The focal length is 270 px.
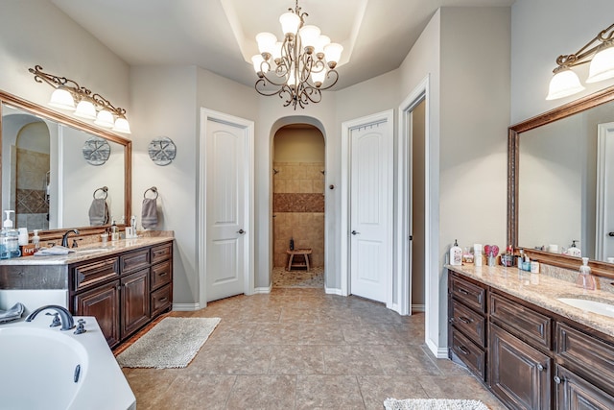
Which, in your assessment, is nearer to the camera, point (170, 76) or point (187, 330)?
point (187, 330)

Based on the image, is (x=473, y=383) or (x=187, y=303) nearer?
(x=473, y=383)

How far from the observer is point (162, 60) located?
3207 millimetres

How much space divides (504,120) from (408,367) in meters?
2.18

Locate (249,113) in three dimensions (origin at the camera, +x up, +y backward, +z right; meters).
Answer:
(1.30, -3.81, -0.82)

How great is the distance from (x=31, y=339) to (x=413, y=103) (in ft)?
11.5

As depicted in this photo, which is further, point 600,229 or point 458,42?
point 458,42

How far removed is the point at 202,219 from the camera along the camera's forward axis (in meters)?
3.34

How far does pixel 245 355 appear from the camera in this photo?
227cm

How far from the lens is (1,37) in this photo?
6.30 feet

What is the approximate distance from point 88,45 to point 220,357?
3282 mm

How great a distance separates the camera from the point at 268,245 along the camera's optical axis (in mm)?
3918

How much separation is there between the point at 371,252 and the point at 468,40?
2.48m

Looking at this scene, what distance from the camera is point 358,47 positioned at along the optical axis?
2865mm

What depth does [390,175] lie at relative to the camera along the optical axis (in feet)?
10.8

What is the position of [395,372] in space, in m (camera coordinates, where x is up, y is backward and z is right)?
(-1.28, -2.05, 0.68)

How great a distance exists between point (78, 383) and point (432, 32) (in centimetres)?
337

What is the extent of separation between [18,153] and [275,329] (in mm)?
2621

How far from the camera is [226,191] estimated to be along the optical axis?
3650 mm

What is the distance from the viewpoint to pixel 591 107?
1.66m

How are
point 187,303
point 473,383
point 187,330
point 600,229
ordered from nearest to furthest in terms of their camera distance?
point 600,229
point 473,383
point 187,330
point 187,303

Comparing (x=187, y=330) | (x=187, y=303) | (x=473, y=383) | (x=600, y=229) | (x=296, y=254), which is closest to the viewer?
(x=600, y=229)

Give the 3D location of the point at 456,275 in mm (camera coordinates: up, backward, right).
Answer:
(-562, -2137, 1196)
